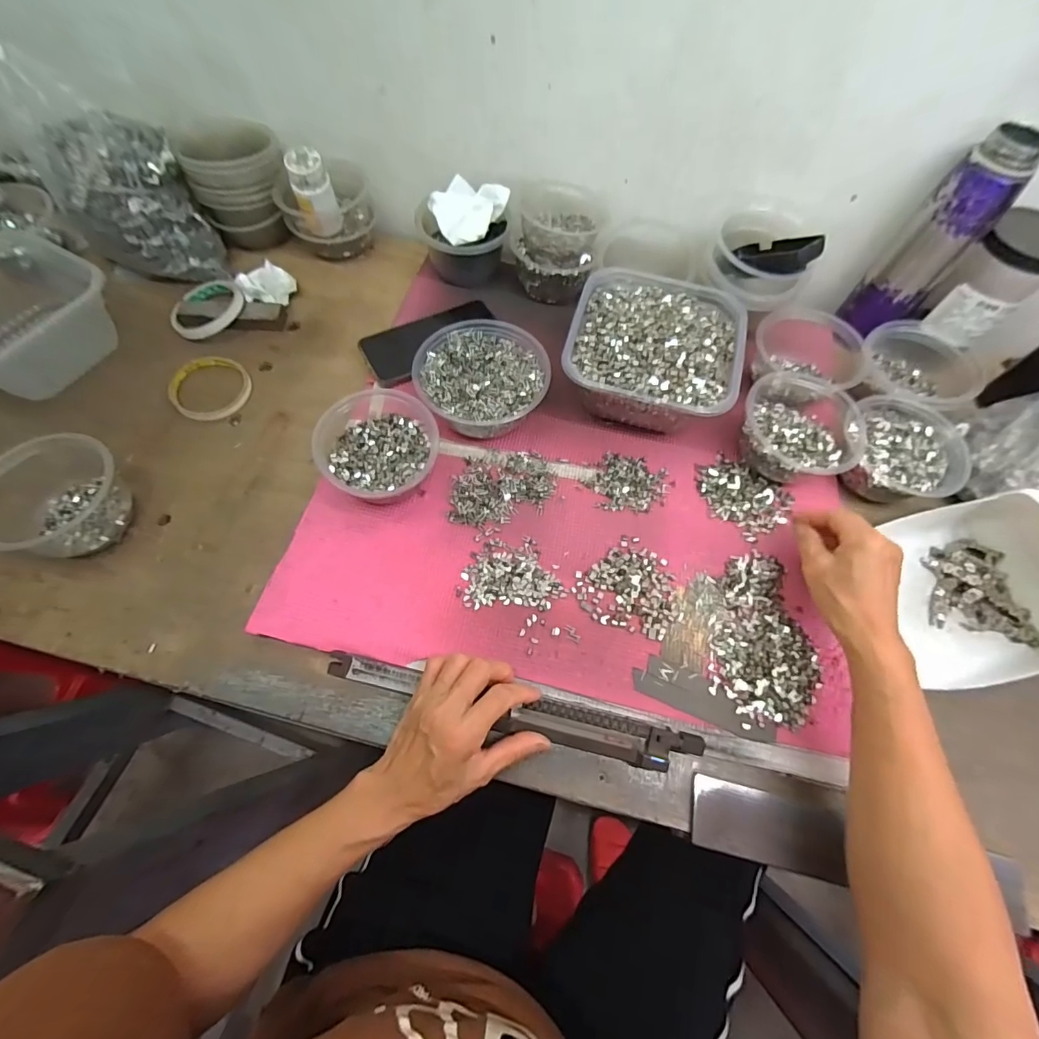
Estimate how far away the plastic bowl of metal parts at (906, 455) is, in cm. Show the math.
Endpoints: (841, 476), (969, 476)
Real span: about 13.2 cm
Span in pixels = 969 - 841 = 128 px
Focal length: about 480 px
Depth = focal length * real span / span in pixels = 480 * 13.2 / 128 = 49.5 cm
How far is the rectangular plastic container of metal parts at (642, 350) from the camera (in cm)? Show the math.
Endpoints: (562, 351), (745, 350)
Real span: about 19.7 cm
Span in pixels = sqrt((745 - 562)^2 + (351 - 350)^2) = 183 px
Depth = focal length * real span / span in pixels = 480 * 19.7 / 183 = 51.7 cm
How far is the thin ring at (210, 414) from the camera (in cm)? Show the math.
Endpoints: (167, 389), (252, 389)
Real span: about 9.6 cm
Span in pixels = 252 - 167 = 85 px
Depth = focal length * real span / span in pixels = 480 * 9.6 / 85 = 54.2 cm
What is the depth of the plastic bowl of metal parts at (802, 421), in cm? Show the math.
Endpoints: (740, 434), (866, 435)
Real span: about 12.9 cm
Span in pixels = sqrt((866 - 740)^2 + (435 - 434)^2) = 126 px
Depth = focal length * real span / span in pixels = 480 * 12.9 / 126 = 49.1 cm
